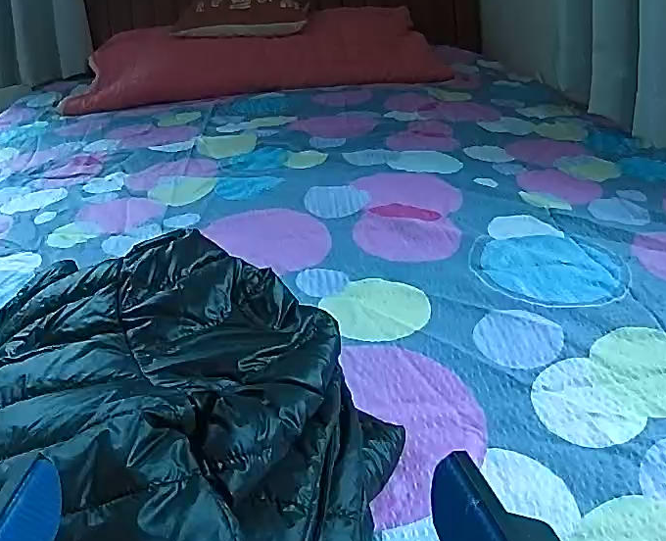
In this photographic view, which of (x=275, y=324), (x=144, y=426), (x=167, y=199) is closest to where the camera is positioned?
(x=144, y=426)

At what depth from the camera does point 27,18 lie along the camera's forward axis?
1542 mm

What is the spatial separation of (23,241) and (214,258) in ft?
1.416

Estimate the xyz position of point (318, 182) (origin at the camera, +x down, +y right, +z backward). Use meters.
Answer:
(-0.114, -0.017, -0.782)

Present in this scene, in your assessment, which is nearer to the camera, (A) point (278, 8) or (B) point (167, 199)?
(B) point (167, 199)

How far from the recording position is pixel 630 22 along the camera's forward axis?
2.703 feet

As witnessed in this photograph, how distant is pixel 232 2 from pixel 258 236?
1054 millimetres

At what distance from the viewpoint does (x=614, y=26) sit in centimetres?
85.3

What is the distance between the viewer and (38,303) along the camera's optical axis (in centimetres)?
37.9

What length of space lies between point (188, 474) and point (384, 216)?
1.645 ft

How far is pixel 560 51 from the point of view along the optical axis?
107.9 centimetres

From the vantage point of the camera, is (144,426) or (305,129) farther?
(305,129)

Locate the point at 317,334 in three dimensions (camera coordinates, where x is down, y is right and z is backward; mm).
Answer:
(36, -8, -337)

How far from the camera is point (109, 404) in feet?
0.814

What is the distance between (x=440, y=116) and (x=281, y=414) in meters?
0.921

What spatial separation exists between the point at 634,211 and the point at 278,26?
41.55 inches

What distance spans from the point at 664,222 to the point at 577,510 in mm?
467

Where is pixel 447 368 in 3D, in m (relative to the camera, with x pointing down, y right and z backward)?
(0.072, 0.086, -0.445)

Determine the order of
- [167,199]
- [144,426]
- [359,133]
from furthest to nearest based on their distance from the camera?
[359,133] → [167,199] → [144,426]

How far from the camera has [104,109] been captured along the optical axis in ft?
4.554

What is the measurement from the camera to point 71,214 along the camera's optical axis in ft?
2.445

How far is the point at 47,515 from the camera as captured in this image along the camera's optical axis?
104 mm

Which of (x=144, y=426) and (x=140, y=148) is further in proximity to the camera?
(x=140, y=148)
